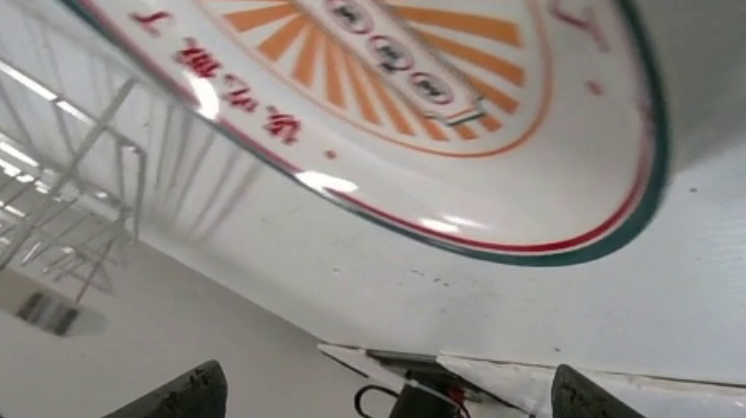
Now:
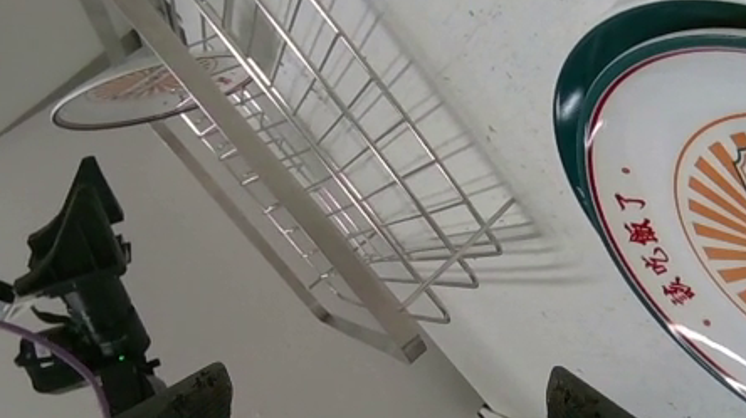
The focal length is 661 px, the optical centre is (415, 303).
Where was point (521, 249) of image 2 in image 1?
[188, 151]
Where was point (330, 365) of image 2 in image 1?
[140, 356]
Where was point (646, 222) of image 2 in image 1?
[191, 43]
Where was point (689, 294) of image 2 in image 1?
[296, 124]
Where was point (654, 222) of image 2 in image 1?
[198, 39]
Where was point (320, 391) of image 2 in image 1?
[140, 388]
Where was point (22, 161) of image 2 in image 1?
out of view
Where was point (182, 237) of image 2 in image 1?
out of view
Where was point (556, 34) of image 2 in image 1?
out of view
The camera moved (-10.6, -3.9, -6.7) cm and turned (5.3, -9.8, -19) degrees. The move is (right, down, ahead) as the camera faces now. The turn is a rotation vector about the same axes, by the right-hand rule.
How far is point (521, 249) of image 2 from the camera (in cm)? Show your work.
Match in image 1: (188, 151)
Lens distortion: small
With the camera's turn undone = (188, 151) rotated by (-5.3, 9.8, 19) degrees = (358, 174)
Parallax in x = 358 - 521 = -163 px
Pixels from centre = 358 - 415 = -57 px
Depth = (focal length · move right - pixels from centre · move ahead) / parallax = (661 · (-10.6) - (-57) · (-6.7)) / (-163) = (-7006.6 - 381.9) / (-163) = -7388.5 / (-163) = 45.3 cm
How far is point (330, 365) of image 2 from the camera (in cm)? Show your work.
Match in image 1: (140, 356)
Lens distortion: small
With the camera's turn undone = (140, 356) rotated by (-5.3, 9.8, 19) degrees = (250, 342)
Parallax in x = 250 - 330 = -80 px
Pixels from centre = 250 - 415 = -165 px
Depth = (focal length · move right - pixels from centre · move ahead) / parallax = (661 · (-10.6) - (-165) · (-6.7)) / (-80) = (-7006.6 - 1105.5) / (-80) = -8112.1 / (-80) = 101.4 cm
